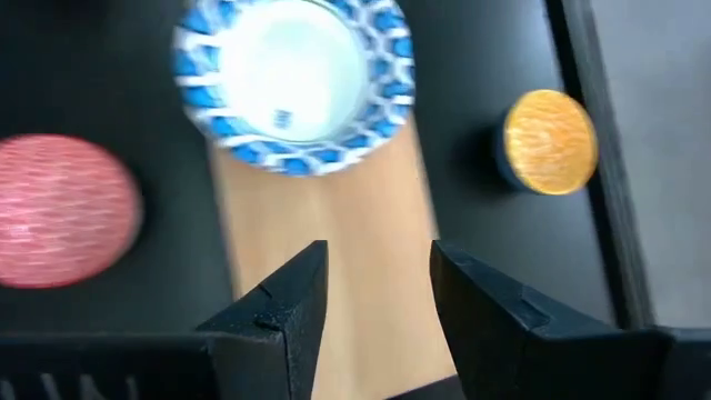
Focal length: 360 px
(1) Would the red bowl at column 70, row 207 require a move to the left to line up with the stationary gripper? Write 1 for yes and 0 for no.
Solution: 0
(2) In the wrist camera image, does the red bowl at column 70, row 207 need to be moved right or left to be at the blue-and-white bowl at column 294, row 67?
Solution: right
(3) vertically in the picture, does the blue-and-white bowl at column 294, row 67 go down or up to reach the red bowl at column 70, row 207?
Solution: down
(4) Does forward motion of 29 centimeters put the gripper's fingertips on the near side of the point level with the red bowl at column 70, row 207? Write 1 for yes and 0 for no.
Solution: 0
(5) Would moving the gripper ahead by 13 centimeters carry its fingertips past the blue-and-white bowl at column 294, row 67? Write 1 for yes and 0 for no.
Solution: 0
